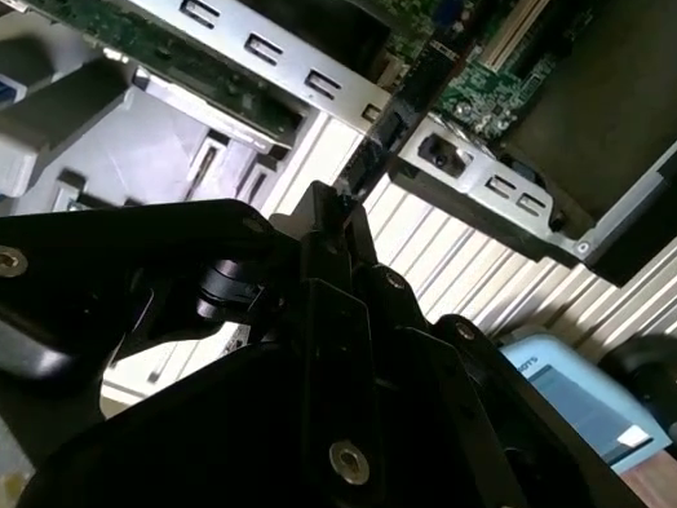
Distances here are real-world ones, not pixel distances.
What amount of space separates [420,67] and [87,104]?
0.212 meters

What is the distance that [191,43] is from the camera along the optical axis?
302mm

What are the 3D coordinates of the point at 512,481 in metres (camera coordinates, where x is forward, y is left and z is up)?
(0.073, -0.024, -0.031)

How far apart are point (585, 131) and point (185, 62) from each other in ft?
0.723

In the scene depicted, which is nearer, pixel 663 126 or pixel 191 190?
pixel 663 126

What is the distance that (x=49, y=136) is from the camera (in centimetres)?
21.8

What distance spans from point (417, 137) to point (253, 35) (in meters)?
0.065

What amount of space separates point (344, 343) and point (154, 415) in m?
0.033

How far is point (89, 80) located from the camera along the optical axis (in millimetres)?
292

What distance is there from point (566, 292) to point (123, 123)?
1.199ft

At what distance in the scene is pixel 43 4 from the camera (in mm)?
225

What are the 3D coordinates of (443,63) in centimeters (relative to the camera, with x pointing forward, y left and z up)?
(13.1, -2.7, 4.9)

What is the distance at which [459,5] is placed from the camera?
0.980 feet

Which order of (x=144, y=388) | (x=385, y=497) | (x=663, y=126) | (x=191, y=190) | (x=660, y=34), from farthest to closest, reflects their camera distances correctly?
(x=144, y=388) → (x=191, y=190) → (x=660, y=34) → (x=663, y=126) → (x=385, y=497)

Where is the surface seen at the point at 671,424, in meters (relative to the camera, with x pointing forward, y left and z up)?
(0.442, -0.275, -0.141)

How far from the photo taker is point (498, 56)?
309mm

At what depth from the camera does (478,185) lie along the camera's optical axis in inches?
7.41

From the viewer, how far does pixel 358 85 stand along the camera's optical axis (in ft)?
0.545

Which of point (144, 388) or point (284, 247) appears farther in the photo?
point (144, 388)

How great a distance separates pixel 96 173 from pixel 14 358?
1.039ft

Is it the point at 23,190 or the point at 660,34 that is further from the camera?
the point at 660,34

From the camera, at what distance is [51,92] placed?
255 mm

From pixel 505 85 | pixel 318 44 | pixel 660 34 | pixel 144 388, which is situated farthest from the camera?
pixel 144 388
